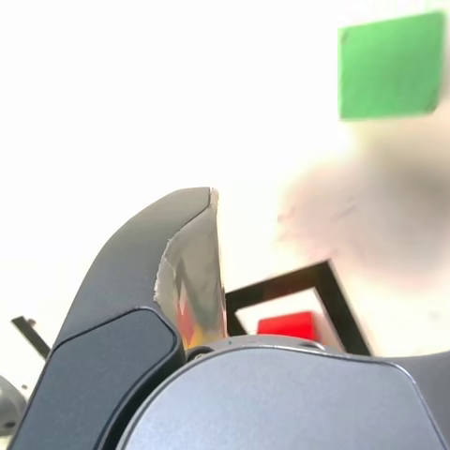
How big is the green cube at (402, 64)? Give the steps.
True size ~ 4.0 cm
Endpoints: (339, 68), (443, 63)
Apparent size = sqrt((443 - 339)**2 + (68 - 63)**2) = 104 px
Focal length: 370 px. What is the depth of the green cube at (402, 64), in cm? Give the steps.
Depth = focal length * true size / apparent size = 370 * 4.0 / 104 = 14.2 cm
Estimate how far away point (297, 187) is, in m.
0.225
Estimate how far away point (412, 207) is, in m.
0.216
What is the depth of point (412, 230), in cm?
22.2
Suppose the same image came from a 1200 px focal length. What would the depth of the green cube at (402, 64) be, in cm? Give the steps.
Depth = focal length * true size / apparent size = 1200 * 4.0 / 104 = 46.2 cm
